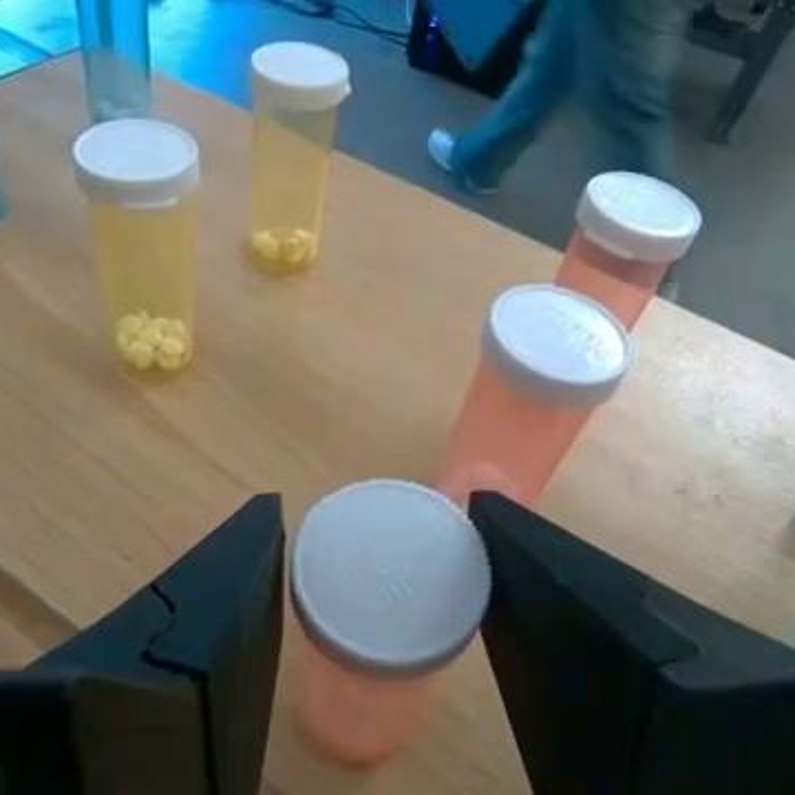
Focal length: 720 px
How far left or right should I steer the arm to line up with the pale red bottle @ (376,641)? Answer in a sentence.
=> The lateral offset of the pale red bottle @ (376,641) from the gripper fingertips is 0.004 meters to the left.
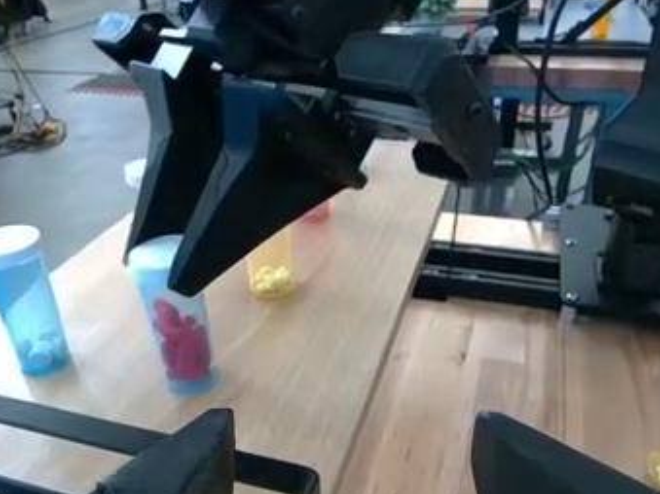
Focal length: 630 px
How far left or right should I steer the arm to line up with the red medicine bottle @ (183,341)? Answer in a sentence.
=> The lateral offset of the red medicine bottle @ (183,341) from the gripper fingertips is 0.058 meters to the left.
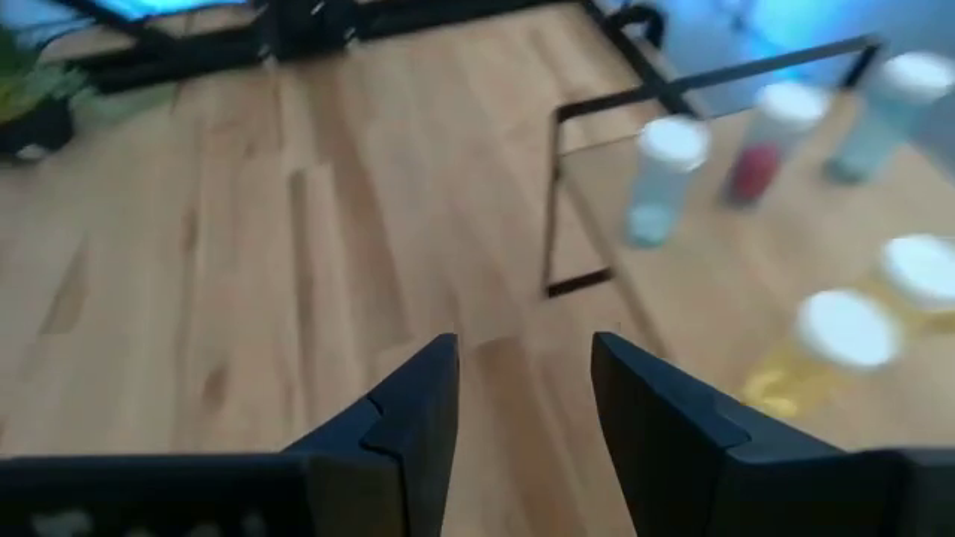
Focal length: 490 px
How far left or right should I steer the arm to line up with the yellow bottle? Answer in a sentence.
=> The lateral offset of the yellow bottle from the gripper fingertips is 0.091 meters to the right.
